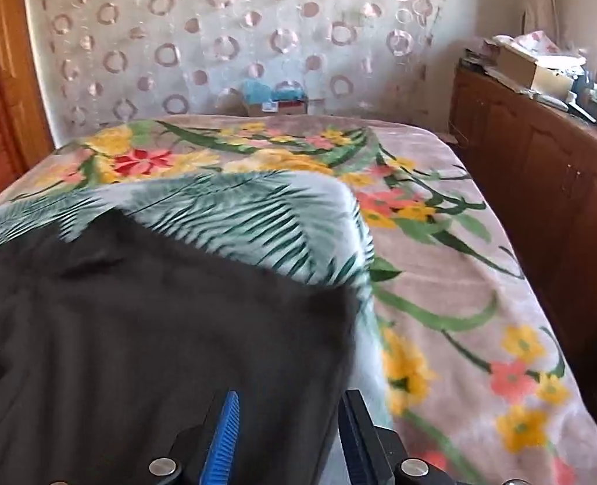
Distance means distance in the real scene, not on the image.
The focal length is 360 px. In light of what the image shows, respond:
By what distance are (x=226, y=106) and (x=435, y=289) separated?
1.66 metres

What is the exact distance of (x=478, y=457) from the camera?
39.0cm

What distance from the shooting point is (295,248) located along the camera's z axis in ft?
0.98

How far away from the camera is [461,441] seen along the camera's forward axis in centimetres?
41.2

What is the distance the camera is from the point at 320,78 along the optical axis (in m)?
1.85

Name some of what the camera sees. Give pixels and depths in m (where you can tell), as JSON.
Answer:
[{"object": "shorts", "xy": [87, 367]}, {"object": "floral blanket", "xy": [465, 285], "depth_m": 0.658}]

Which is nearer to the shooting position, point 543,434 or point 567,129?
point 543,434

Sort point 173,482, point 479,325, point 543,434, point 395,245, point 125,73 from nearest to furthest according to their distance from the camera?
point 173,482 → point 543,434 → point 479,325 → point 395,245 → point 125,73

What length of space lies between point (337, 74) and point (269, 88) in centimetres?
35.7

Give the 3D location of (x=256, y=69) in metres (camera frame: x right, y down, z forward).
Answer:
(-0.210, -0.934, 1.845)

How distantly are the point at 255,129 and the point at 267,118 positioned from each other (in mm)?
133

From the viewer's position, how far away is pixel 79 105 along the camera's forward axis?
6.206 feet

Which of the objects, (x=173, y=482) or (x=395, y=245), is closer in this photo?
(x=173, y=482)

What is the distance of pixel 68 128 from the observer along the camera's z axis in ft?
6.46

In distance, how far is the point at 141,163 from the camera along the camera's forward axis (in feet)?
3.53

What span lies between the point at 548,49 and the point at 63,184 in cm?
201.1

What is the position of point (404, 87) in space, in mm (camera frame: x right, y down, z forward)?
(561, -849, 1837)

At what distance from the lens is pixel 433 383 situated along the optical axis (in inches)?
19.17
